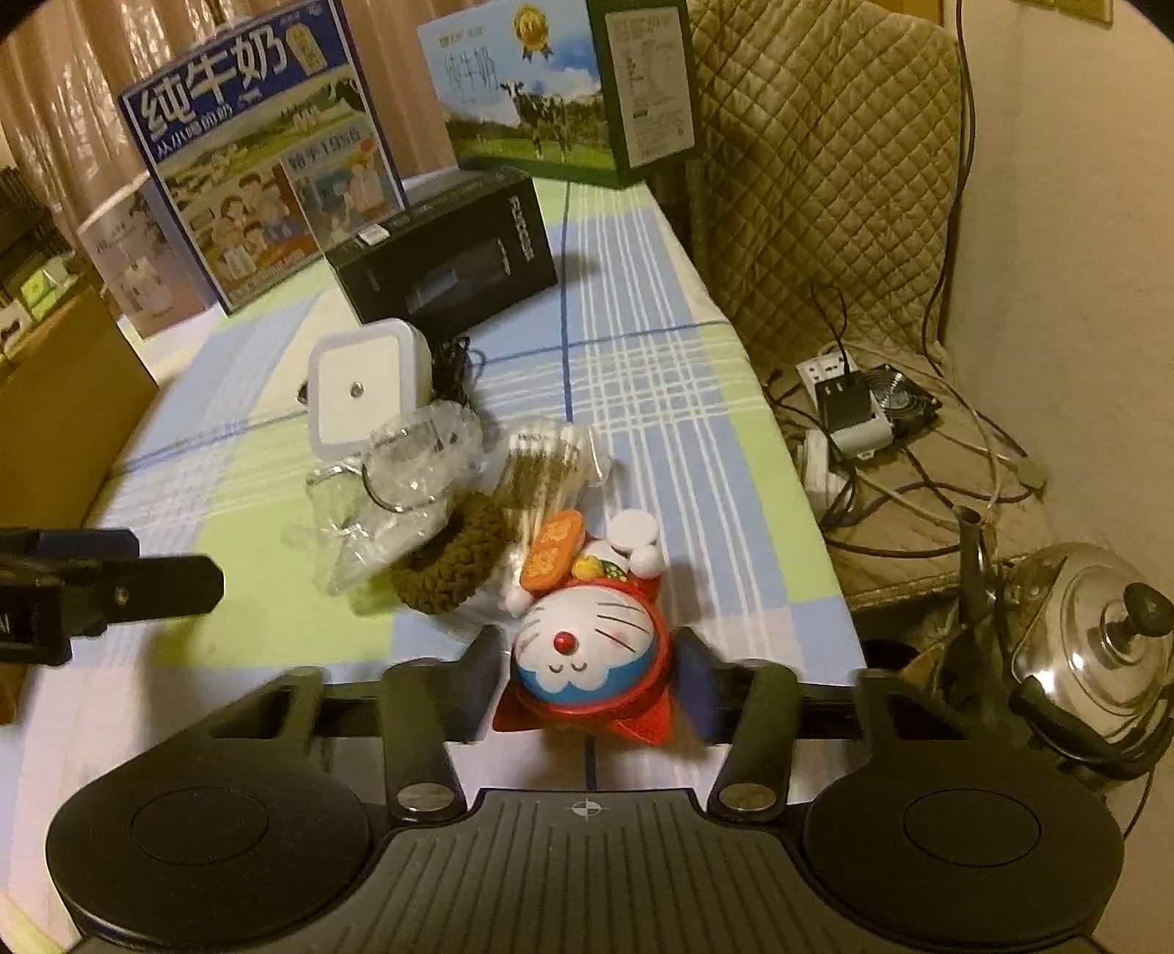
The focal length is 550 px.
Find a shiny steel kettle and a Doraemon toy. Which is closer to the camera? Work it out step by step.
Shiny steel kettle: at (1025, 641), depth ~ 29.3 cm
Doraemon toy: at (593, 647), depth ~ 11.9 cm
Compare the depths: 11.9 < 29.3
Answer: Doraemon toy
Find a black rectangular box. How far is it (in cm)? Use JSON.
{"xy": [467, 249], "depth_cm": 28.9}
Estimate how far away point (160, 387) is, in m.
0.40
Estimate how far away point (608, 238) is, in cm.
37.2
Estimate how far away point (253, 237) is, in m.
0.42
